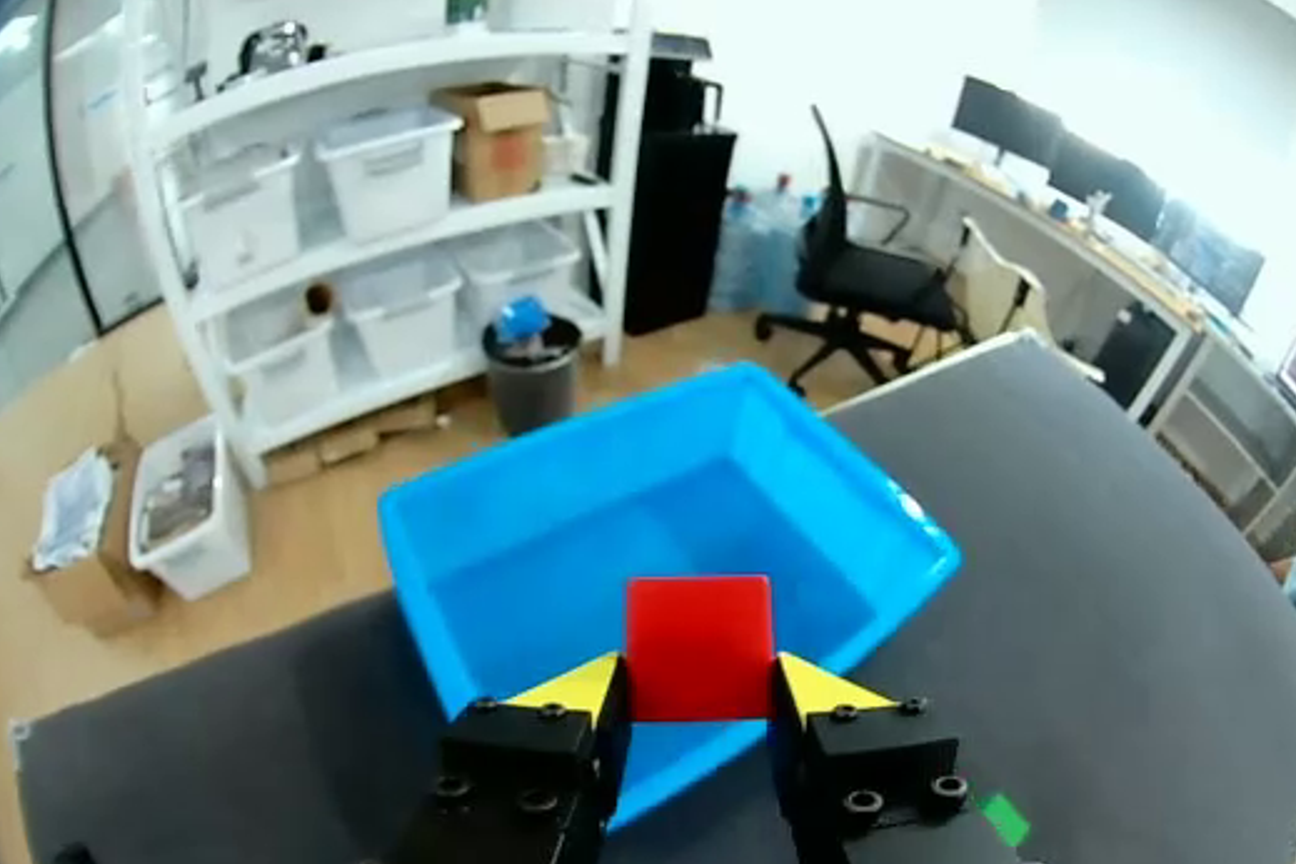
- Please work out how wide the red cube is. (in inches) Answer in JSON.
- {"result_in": 1.4}
